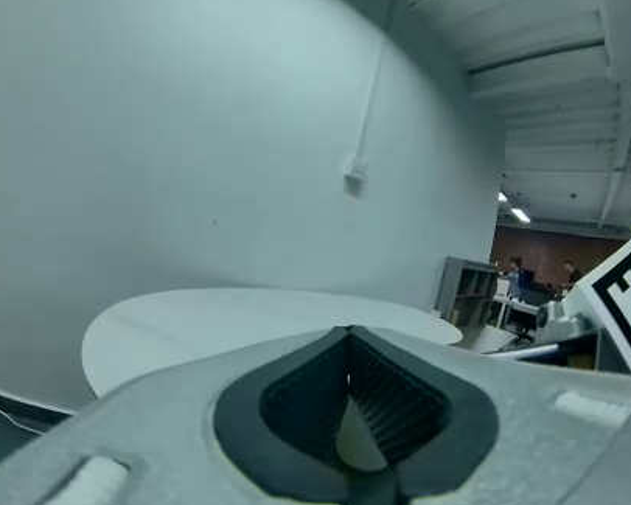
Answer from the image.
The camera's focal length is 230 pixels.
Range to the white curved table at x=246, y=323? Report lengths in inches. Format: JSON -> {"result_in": 24.1}
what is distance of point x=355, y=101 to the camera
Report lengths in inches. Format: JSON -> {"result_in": 35.6}
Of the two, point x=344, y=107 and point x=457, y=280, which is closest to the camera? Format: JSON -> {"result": "point x=344, y=107"}
